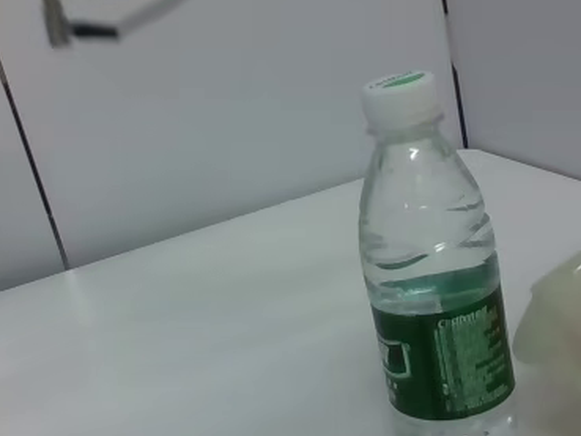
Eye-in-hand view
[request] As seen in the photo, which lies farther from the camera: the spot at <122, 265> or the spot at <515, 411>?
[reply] the spot at <122, 265>
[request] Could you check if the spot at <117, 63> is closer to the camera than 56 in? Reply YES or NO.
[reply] YES
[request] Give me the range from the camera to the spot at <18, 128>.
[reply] 31.0 in
